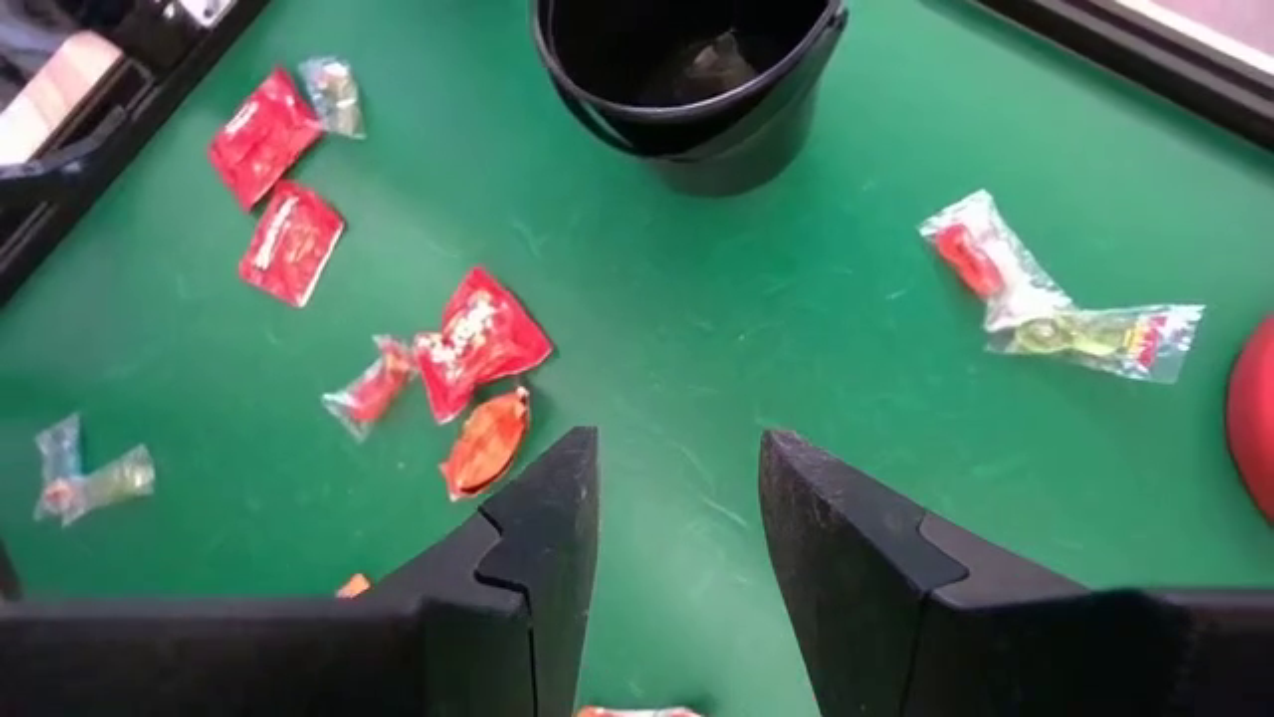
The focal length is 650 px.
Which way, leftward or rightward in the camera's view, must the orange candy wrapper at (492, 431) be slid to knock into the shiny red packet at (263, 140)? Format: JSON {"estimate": "leftward"}
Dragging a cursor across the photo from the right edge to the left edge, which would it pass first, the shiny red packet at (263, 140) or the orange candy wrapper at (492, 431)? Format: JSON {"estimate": "the orange candy wrapper"}
